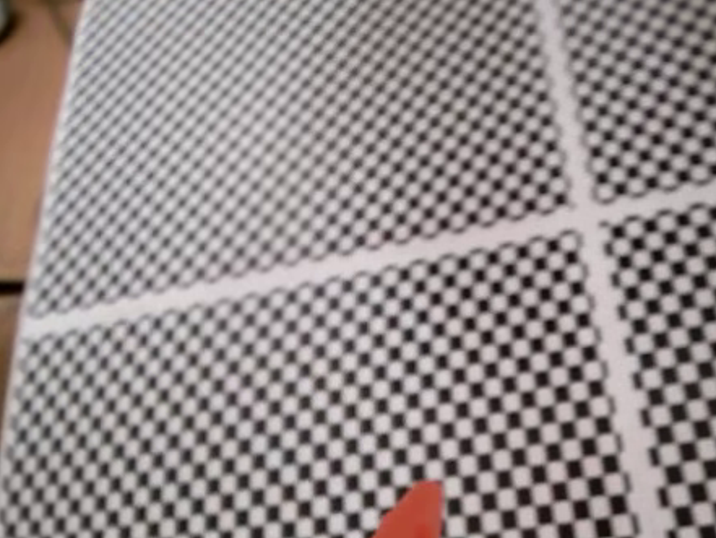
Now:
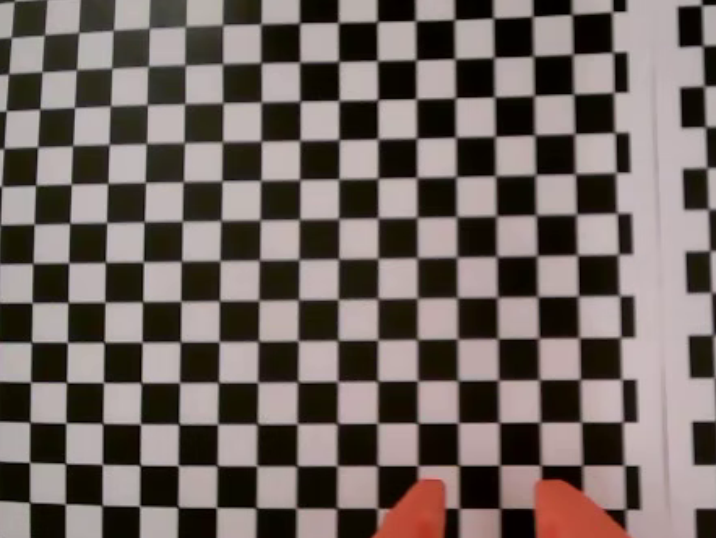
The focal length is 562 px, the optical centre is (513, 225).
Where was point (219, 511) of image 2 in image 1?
[447, 516]
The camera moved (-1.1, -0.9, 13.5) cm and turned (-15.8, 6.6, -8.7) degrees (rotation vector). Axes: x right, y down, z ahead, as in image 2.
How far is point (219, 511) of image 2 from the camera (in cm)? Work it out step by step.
In image 1: (447, 516)
Lens distortion: small
Corrected for the turn = (447, 516) rotated by (15.8, -6.6, 8.7) degrees = (360, 328)
Disparity in y = 328 - 511 = -183 px
Pixels from centre = 328 - 225 = 103 px
Depth = (focal length * move down - pixels from centre * move ahead) / disparity = (562 * (-0.9) - 103 * 13.5) / (-183) = (-505.8 - 1390.5) / (-183) = -1896.3 / (-183) = 10.4 cm
